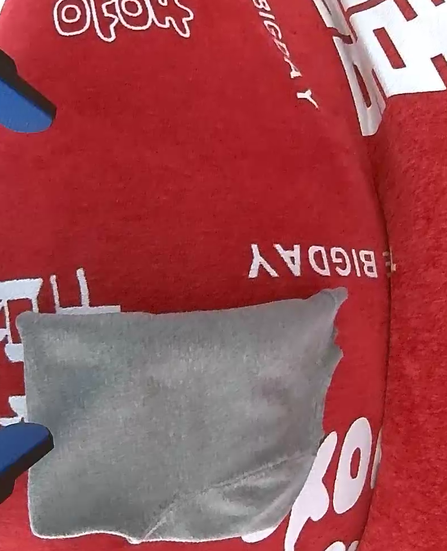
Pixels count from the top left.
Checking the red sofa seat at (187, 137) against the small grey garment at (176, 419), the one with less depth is the small grey garment.
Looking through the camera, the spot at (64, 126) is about 27.3 centimeters away.
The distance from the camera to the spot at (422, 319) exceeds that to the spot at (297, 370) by 4.2 centimeters.
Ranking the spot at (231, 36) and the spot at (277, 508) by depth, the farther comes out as the spot at (231, 36).
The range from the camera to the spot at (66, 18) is 27.5 centimeters.
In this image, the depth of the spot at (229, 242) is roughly 31.2 centimeters.
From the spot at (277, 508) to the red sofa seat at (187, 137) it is 35.6 centimeters.
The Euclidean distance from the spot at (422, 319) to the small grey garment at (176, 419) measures 26.0 centimeters.
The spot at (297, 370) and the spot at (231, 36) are 36.2 centimeters apart.
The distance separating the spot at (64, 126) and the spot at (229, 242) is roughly 18.6 centimeters.
